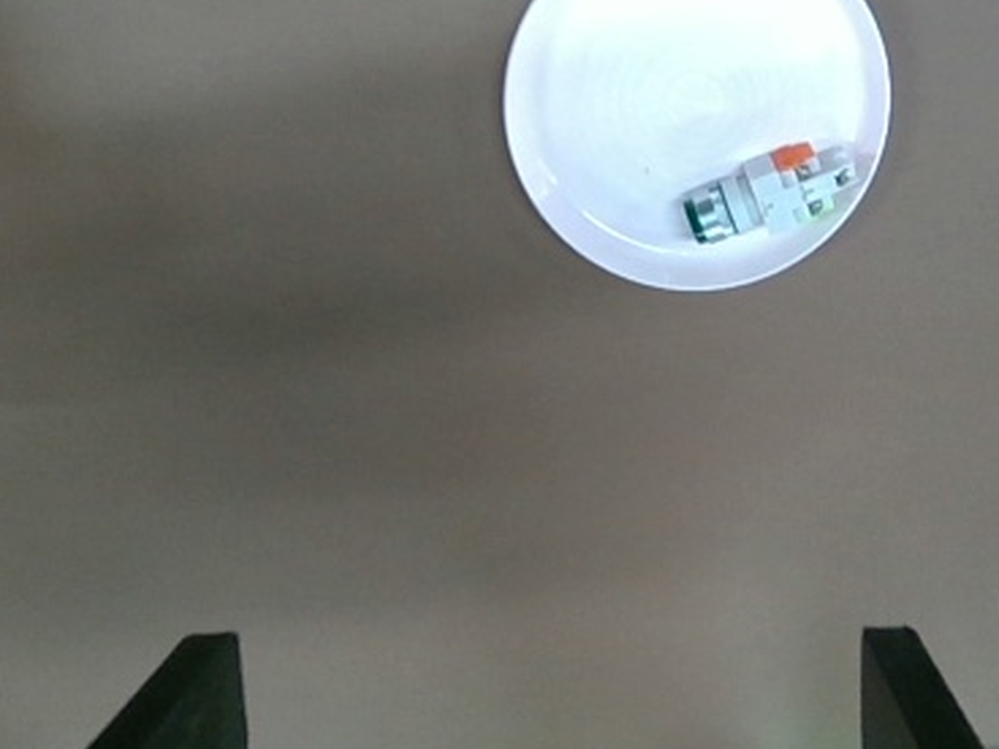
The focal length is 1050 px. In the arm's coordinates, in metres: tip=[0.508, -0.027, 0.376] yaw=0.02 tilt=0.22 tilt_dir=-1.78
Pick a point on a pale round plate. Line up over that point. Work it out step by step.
Pale round plate: at (699, 44)
Going straight down, the gripper lands at: (629, 144)
Offset right in the picture ≈ 0.033 m
Offset up in the picture ≈ 0.048 m
Picture right, in the arm's axes = (cos(yaw), sin(yaw)) = (cos(0.02), sin(0.02)) = (1.000, 0.020)
Picture up, in the arm's axes = (-sin(yaw), cos(yaw)) = (-0.020, 1.000)
Move = offset right × picture right + offset up × picture up = 0.033 × (1.000, 0.020) + 0.048 × (-0.020, 1.000) = (0.032, 0.049) m
New position = tip + move = (0.508, -0.027) + (0.032, 0.049) = (0.540, 0.022) m
Distance to move = √(0.032² + 0.049²) = 0.059 m
Lined up already (within 0.02 m)? 0.059 ≥ 0.02, so no
